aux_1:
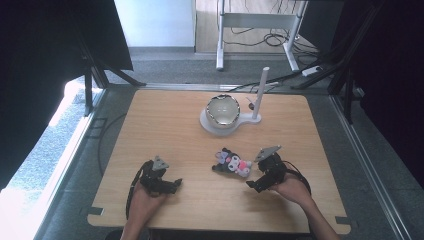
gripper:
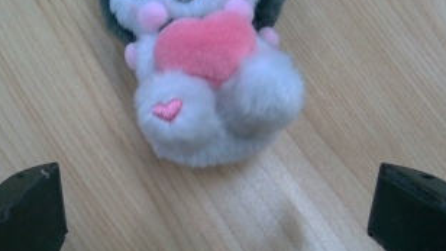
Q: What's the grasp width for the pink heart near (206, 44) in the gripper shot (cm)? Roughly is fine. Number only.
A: 3
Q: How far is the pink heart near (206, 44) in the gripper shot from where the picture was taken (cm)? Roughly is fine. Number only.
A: 9
